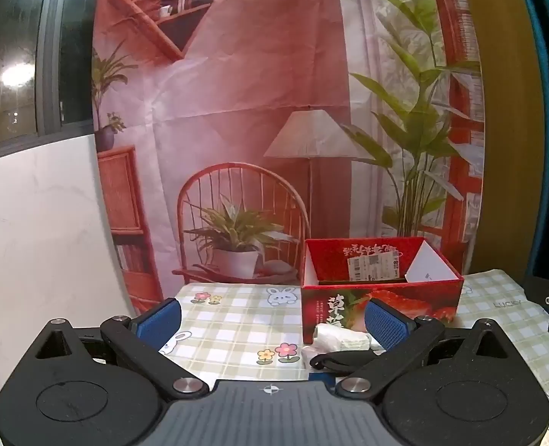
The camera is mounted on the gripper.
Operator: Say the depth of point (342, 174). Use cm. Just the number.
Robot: 69.0
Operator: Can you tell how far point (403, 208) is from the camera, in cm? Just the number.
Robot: 70.4
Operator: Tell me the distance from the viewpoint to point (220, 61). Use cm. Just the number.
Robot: 65.4
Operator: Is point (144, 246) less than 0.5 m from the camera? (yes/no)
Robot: no
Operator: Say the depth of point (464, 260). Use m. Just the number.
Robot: 0.683
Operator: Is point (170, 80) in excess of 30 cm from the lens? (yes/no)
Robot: yes
